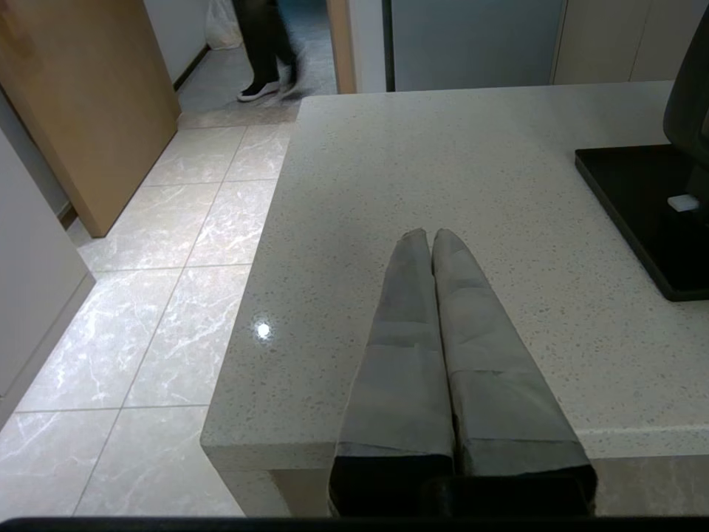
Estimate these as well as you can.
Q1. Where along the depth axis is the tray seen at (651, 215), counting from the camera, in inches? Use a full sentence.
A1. The tray seen at (651, 215) lies at roughly 18.5 inches from the camera.

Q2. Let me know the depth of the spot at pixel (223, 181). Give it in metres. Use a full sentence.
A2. Along the camera's viewing axis, the spot at pixel (223, 181) is 2.406 metres out.

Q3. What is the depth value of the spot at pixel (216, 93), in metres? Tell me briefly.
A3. The spot at pixel (216, 93) sits 3.364 metres from the camera.

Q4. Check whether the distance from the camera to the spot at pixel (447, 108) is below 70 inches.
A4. Yes

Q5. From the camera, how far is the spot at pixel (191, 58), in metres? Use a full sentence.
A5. Measured from the camera, the spot at pixel (191, 58) is 3.716 metres away.

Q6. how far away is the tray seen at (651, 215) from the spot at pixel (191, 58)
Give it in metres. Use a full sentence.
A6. The vector from the spot at pixel (191, 58) to the tray seen at (651, 215) has a length of 3.891 metres.

